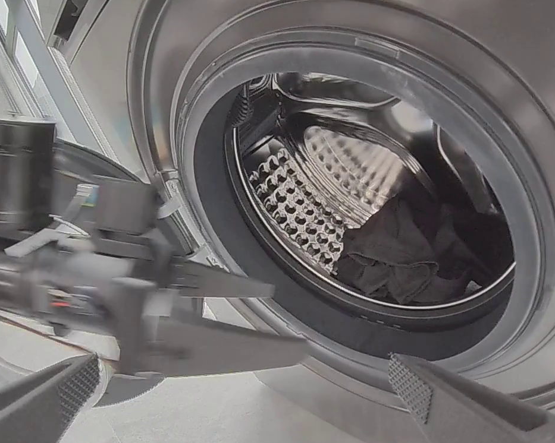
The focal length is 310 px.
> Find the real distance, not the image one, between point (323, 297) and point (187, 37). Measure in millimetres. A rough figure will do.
330 mm
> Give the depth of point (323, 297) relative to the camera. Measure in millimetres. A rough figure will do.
394 mm.
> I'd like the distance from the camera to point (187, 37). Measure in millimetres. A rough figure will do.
I'd say 191 mm.
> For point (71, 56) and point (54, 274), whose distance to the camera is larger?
The farther one is point (71, 56).
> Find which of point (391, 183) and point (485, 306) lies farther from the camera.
It's point (391, 183).
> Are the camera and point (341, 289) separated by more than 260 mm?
Yes
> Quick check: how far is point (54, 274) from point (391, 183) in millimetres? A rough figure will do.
roughly 502 mm
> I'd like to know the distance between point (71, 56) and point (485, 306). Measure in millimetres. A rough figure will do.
That's roughly 509 mm.
